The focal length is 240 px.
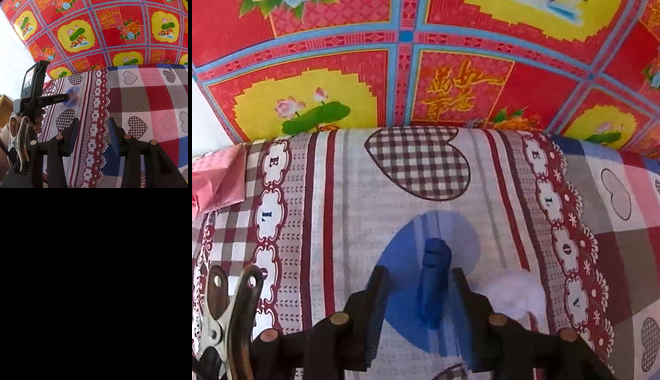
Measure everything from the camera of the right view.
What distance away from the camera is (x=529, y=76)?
5.62 inches

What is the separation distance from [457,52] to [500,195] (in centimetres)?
9.5

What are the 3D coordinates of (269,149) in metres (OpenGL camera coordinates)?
(-0.111, 0.032, -0.142)

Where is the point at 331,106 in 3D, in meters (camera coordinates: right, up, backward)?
(-0.064, 0.058, -0.146)

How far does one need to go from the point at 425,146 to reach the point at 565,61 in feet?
0.399

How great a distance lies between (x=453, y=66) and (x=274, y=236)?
15.0 centimetres

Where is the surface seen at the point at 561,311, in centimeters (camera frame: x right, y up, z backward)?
(8.8, -7.5, -11.9)

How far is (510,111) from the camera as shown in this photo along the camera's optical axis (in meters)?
0.176

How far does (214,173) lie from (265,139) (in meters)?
0.058

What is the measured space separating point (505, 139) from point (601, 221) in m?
0.107

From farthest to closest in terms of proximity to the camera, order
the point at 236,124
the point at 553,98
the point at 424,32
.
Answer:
1. the point at 553,98
2. the point at 236,124
3. the point at 424,32

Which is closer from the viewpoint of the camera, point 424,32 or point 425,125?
point 424,32

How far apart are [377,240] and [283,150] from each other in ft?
0.306

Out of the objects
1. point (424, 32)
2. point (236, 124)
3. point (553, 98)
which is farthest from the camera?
point (553, 98)

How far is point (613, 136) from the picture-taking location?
0.661ft

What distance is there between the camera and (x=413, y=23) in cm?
10.4

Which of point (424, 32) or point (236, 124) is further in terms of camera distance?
point (236, 124)

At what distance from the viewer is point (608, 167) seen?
0.192m

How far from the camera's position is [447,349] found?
4.04 inches

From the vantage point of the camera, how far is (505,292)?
0.122 meters

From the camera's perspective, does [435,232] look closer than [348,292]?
No

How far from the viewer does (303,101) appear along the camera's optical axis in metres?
0.136

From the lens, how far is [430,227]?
136mm
